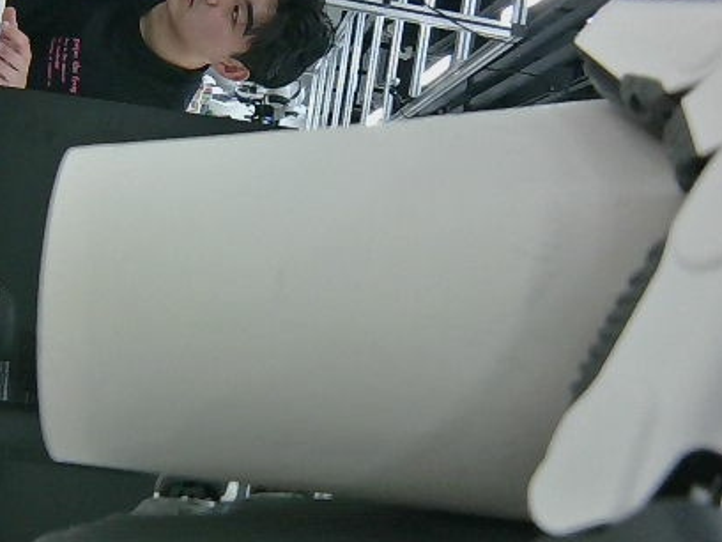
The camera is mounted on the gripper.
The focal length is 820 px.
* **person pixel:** x=158, y=11
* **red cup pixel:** Not in view.
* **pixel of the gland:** Can't see any gland.
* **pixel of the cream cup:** x=331, y=316
